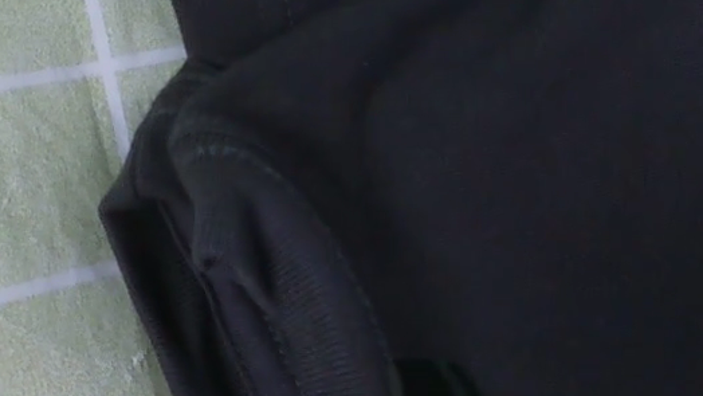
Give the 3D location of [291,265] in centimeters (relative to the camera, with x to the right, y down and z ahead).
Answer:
(-1.0, 1.1, 20.0)

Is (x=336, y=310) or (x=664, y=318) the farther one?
(x=664, y=318)

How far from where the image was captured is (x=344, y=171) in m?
0.222

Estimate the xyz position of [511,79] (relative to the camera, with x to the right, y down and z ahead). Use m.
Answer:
(0.030, -0.023, 0.235)

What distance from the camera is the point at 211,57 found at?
0.776ft

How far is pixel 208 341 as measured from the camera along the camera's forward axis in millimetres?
229

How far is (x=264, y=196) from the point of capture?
19.9 cm

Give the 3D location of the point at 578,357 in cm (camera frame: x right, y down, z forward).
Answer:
(4.1, 2.9, 23.1)

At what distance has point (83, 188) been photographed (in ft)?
0.765

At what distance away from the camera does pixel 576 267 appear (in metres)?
0.234

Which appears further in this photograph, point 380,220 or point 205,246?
point 380,220

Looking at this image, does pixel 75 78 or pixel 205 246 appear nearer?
pixel 205 246

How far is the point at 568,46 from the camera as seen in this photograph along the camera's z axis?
0.239m

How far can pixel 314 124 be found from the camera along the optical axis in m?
0.221

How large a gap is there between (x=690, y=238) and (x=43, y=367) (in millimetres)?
126

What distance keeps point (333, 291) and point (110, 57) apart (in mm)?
73

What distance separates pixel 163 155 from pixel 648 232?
94 mm

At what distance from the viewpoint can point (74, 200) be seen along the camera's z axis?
0.232 metres

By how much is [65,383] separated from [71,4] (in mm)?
74

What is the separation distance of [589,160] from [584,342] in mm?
34

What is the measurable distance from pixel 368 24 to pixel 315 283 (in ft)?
0.183
